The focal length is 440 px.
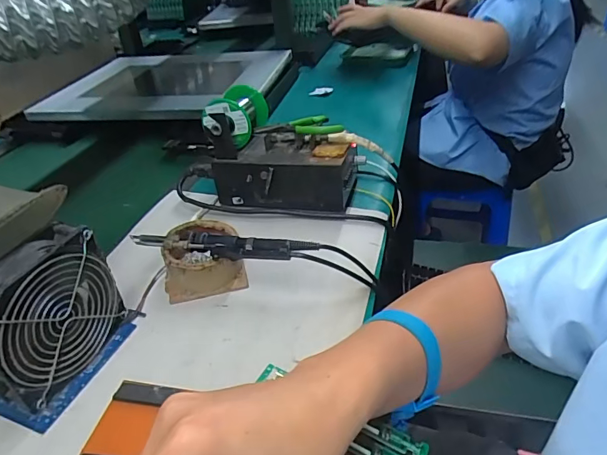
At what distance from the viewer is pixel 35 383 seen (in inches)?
14.20

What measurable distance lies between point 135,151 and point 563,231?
1.811m

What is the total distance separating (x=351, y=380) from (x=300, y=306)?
0.214m

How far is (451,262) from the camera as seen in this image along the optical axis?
85.0 centimetres

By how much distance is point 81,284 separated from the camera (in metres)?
0.389

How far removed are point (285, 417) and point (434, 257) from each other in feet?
2.296

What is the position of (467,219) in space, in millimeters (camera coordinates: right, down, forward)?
(599, -31, 1593)

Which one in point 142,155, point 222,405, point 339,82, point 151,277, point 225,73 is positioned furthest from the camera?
point 225,73

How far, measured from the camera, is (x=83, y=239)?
382 millimetres

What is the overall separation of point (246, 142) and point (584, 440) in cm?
47.3

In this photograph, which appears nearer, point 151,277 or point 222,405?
point 222,405

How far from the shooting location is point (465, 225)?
62.37 inches

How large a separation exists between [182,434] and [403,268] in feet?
2.281

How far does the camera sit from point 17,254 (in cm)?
35.6

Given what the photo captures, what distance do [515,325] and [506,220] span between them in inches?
40.93

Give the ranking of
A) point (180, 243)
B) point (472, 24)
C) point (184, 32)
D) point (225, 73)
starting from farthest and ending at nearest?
point (184, 32) > point (225, 73) > point (472, 24) > point (180, 243)

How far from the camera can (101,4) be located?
1.493 feet

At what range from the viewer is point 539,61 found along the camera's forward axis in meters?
0.936

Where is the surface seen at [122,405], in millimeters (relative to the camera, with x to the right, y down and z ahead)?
(-155, 152, 372)

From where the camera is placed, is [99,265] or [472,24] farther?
[472,24]

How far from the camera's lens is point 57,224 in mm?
391

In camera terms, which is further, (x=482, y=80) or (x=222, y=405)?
(x=482, y=80)

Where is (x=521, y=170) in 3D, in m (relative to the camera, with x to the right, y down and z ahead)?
(0.549, -0.143, 1.099)
